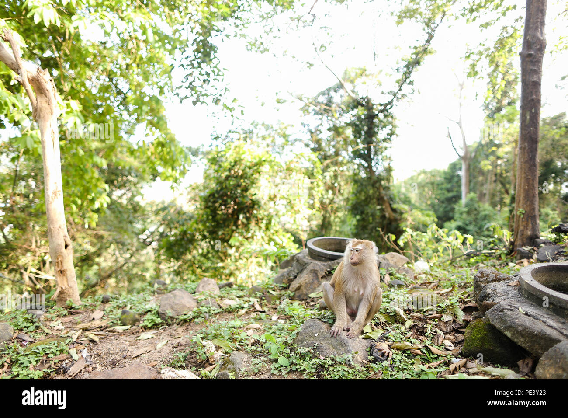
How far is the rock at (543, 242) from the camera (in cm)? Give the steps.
Edge pixels: (533, 245), (552, 242)
Real size ~ 31.8 cm
Size in pixels = sqrt((552 - 533)**2 + (245 - 242)**2) = 19 px
Focal length ~ 350 px
Distance from the camera = focal length * real size / size in pixels = 350 * 31.8 / 19 = 585.8 cm
